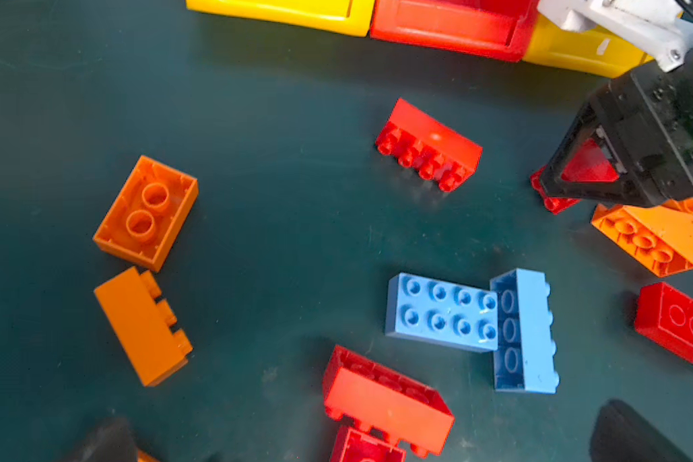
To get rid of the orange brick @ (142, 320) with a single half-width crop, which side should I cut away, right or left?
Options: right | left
left
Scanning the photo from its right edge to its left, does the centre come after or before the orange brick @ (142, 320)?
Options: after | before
before
